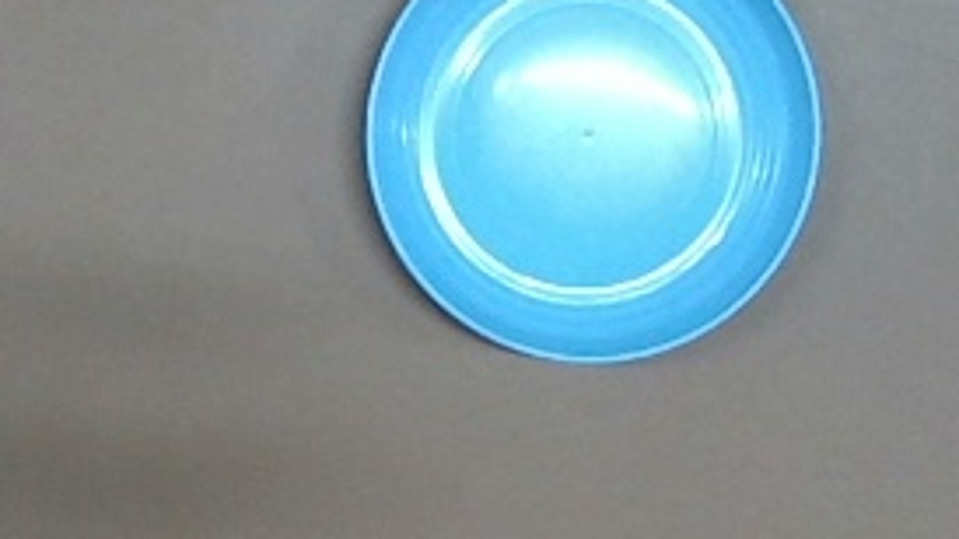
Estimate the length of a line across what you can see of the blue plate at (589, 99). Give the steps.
Physical span ≈ 19.7 cm
Edge pixels: (369, 133), (820, 133)
Apparent span = 820 − 369 = 451 px
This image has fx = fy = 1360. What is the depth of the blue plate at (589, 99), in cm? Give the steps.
Depth = focal length × physical span / apparent span = 1360 × 19.7 / 451 = 59.4 cm
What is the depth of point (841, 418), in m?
0.63
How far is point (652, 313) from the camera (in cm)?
60.3
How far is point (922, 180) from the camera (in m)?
0.62
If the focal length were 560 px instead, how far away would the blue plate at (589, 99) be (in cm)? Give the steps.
Depth = focal length × physical span / apparent span = 560 × 19.7 / 451 = 24.5 cm
